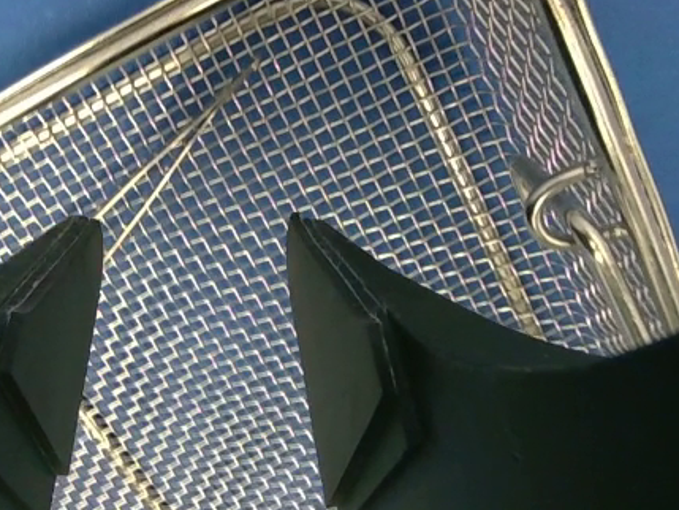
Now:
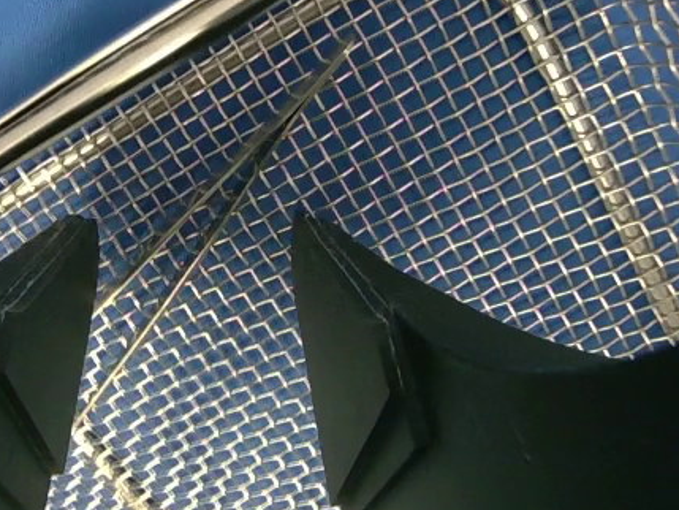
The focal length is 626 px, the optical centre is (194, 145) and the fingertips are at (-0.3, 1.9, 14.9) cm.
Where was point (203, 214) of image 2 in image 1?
[145, 185]
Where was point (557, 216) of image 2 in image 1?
[423, 205]
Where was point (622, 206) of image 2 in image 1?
[474, 201]
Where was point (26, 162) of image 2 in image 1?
[7, 133]
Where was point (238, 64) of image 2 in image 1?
[174, 69]
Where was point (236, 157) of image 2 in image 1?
[170, 142]
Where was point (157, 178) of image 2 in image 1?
[109, 154]
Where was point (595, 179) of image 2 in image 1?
[453, 178]
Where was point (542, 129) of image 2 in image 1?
[410, 135]
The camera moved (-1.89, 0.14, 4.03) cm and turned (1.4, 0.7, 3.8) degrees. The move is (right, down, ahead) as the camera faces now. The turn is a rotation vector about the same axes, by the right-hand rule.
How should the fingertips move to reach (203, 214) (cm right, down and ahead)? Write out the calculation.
Match in image 1: (145, 185)
Lens distortion: small
Corrected for the turn = (145, 185) rotated by (-1.4, -0.7, -3.8) degrees = (140, 204)
Parallax in x = 140 − 203 = -63 px
Pixels from centre = 140 − 194 = -54 px
Depth = (focal length × move right − pixels from centre × move ahead) / parallax = (626 × (-1.89) − (-54) × 4.03) / (-63) = (-1183.14 − (-217.62)) / (-63) = -965.52 / (-63) = 15.3 cm
Right of the camera = (x − centre x) × depth / focal length = (203 − 194) × 15.3 / 626 = 0.2 cm
Down from the camera = (y − centre y) × depth / focal length = (214 − 145) × 15.3 / 626 = 1.7 cm
From the fingertips = (right, down, depth) − fingertips = (0.2, 1.7, 15.3) − (-0.3, 1.9, 14.9) = (0.5, -0.2, 0.4) cm
Would the fingertips close on that exact spot? yes
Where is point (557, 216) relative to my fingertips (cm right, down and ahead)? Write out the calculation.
Match in image 1: (423, 205)
Lens distortion: small
Corrected for the turn = (423, 205) rotated by (-1.4, -0.7, -3.8) degrees = (419, 205)
Parallax in x = 419 − 557 = -138 px
Pixels from centre = 419 − 194 = 225 px
Depth = (focal length × move right − pixels from centre × move ahead) / parallax = (626 × (-1.89) − 225 × 4.03) / (-138) = (-1183.14 − 906.75) / (-138) = -2089.89 / (-138) = 15.1 cm
Right of the camera = (x − centre x) × depth / focal length = (557 − 194) × 15.1 / 626 = 8.8 cm
Down from the camera = (y − centre y) × depth / focal length = (216 − 145) × 15.1 / 626 = 1.7 cm
From the fingertips = (right, down, depth) − fingertips = (8.8, 1.7, 15.1) − (-0.3, 1.9, 14.9) = (9.1, -0.2, 0.2) cm
Would the fingertips close on that exact spot? no
